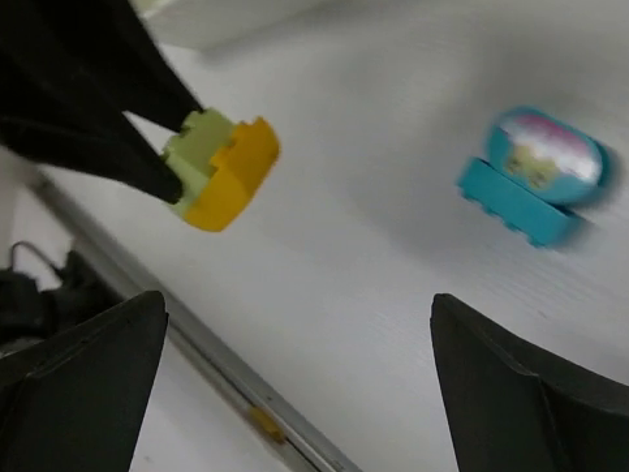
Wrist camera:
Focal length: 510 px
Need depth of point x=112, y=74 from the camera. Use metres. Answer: 0.218 metres.
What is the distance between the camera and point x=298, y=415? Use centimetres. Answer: 42.5 centimetres.
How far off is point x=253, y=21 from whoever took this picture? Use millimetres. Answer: 431 millimetres.
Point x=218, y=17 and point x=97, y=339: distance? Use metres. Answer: 0.375 metres.
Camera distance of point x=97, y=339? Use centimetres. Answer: 10.5 centimetres.
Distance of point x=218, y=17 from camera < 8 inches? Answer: No.
